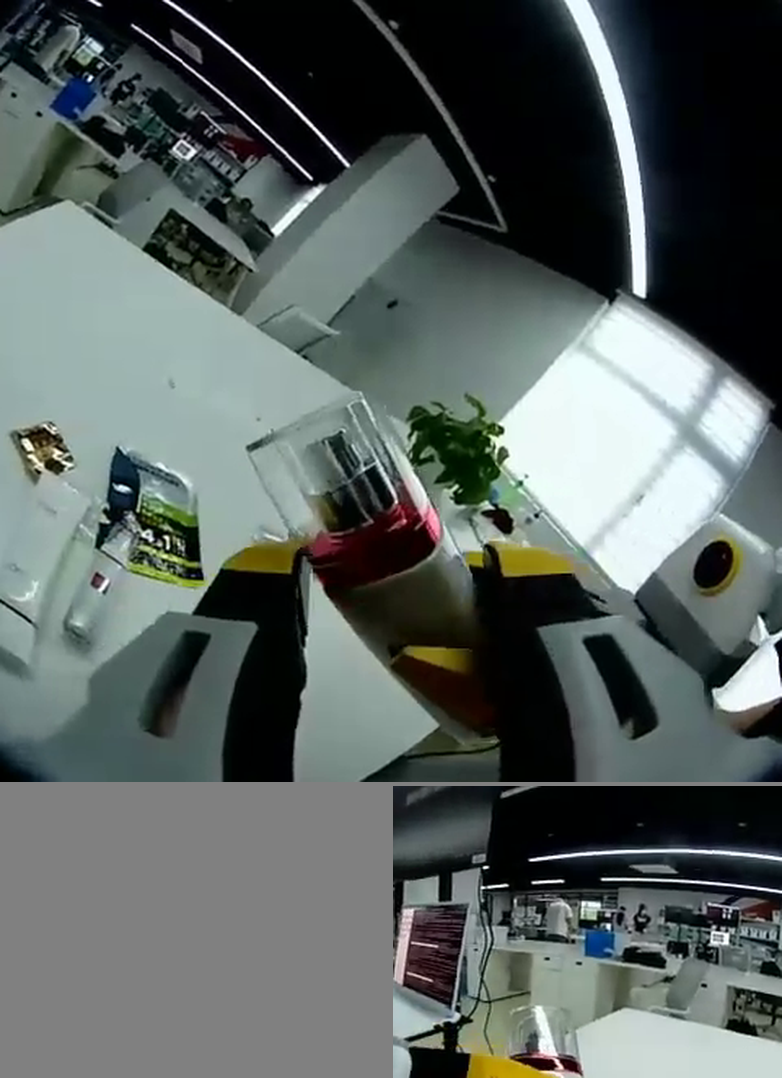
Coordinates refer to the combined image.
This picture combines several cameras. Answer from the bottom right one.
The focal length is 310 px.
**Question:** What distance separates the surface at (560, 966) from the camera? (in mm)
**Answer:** Approx. 3009 millimeters.

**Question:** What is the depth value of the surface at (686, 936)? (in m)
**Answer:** Approx. 5.584 meters.

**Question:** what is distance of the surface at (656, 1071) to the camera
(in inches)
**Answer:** Approx. 26.6 inches.

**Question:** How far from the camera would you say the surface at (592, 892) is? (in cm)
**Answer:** Approx. 606.5 centimeters.

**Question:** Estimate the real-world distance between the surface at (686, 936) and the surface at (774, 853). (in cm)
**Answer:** Approx. 229.6 centimeters.

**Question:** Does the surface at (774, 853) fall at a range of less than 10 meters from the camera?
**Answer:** Yes.

